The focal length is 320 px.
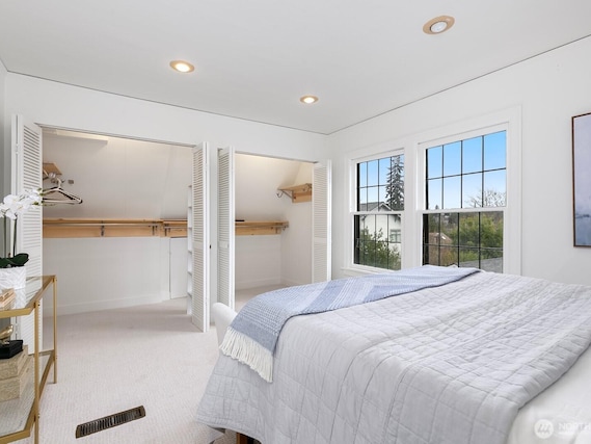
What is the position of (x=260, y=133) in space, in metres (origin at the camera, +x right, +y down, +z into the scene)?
(-0.46, -1.14, 4.11)

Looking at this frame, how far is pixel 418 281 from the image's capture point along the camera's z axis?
1901mm

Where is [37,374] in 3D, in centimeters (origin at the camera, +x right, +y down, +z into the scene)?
(-127, 75, 157)

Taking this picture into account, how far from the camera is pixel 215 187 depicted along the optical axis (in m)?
3.81

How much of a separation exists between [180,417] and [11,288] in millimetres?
1172

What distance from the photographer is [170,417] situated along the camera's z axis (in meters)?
1.95

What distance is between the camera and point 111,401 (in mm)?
2124

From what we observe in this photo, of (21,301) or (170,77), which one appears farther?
(170,77)

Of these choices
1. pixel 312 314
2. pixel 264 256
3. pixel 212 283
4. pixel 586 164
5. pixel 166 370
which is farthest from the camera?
pixel 264 256

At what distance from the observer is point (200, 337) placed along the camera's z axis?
3.32m

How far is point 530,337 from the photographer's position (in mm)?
1107

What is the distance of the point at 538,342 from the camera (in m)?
1.05

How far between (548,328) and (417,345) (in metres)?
0.58

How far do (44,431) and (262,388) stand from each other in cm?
145

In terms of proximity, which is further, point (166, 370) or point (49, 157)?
point (49, 157)

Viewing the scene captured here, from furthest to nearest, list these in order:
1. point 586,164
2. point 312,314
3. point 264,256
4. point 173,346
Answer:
point 264,256 → point 173,346 → point 586,164 → point 312,314

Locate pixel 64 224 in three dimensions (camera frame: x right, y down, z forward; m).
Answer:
(-2.90, 0.03, 4.02)

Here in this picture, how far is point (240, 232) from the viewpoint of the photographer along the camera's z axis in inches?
219

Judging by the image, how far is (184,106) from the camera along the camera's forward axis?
140 inches

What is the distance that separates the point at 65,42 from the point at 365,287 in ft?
8.87

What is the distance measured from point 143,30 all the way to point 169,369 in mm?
2536

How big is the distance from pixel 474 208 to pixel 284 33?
7.32ft

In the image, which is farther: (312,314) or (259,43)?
(259,43)
